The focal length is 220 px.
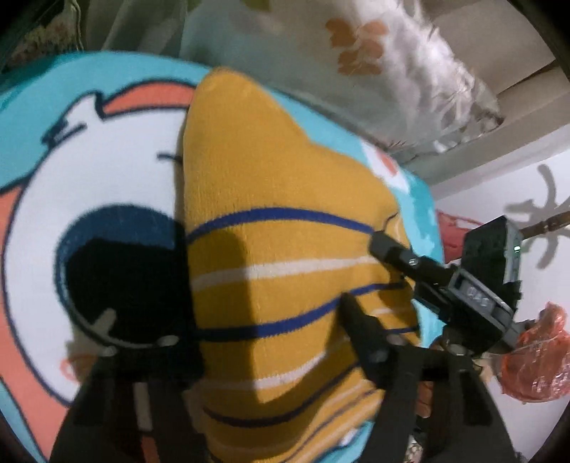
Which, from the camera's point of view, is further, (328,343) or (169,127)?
(169,127)

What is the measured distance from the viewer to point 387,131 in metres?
0.270

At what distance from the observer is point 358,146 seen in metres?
0.281

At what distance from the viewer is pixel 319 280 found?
100mm

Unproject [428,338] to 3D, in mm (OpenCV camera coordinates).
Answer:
(257, 175, 294)

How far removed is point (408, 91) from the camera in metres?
0.182

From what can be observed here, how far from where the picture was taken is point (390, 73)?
160 mm

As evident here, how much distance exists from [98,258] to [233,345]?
88mm

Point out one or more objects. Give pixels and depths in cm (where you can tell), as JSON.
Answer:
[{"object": "cartoon blanket", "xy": [107, 153], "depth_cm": 10.0}, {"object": "yellow knit garment", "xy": [285, 221], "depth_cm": 9.6}, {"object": "red plastic bag", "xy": [538, 363]}]

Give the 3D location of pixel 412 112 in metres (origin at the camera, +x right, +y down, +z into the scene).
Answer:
(0.170, -0.166, 0.215)

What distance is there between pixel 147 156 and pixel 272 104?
9.4cm

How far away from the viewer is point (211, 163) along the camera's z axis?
0.100m

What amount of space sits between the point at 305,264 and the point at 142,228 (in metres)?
0.094

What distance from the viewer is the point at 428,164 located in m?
0.377

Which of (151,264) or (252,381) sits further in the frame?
(151,264)

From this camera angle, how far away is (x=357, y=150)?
274 mm

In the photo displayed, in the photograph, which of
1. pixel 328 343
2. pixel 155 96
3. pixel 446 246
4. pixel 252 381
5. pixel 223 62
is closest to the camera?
pixel 252 381

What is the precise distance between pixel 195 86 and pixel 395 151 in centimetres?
34.1
